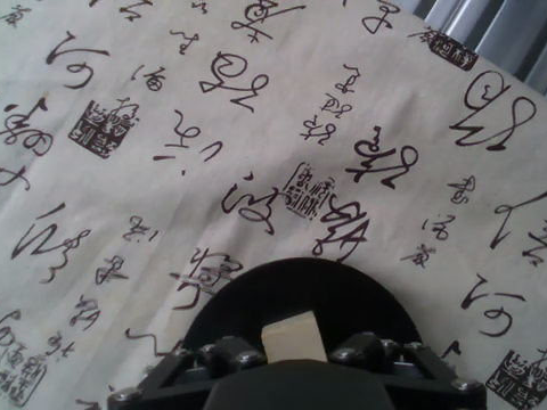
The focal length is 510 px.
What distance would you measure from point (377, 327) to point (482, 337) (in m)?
0.068

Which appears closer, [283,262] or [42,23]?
[283,262]

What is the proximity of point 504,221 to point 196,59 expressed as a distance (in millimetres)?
223

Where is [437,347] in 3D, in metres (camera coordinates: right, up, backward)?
(0.102, -0.089, -0.316)

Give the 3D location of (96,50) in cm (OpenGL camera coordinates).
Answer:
(-11.3, 9.9, -33.9)

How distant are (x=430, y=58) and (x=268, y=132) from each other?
11.1 centimetres

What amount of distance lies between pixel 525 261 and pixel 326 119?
0.507ft

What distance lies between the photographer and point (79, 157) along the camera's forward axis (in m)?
0.334

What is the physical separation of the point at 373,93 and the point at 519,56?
0.362 feet

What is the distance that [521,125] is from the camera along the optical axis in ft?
1.019

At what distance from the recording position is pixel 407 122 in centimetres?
31.9

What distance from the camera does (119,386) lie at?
0.319 m

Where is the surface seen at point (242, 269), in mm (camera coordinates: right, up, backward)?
(-20, -40, -326)

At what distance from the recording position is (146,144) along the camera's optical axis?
0.332 m

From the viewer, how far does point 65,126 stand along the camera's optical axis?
33.7 centimetres

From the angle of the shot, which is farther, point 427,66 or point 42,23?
point 42,23

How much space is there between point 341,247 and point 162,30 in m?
0.182

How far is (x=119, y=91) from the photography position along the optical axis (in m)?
0.336

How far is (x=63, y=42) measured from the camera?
341 mm

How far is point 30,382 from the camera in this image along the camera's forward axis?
0.322 metres
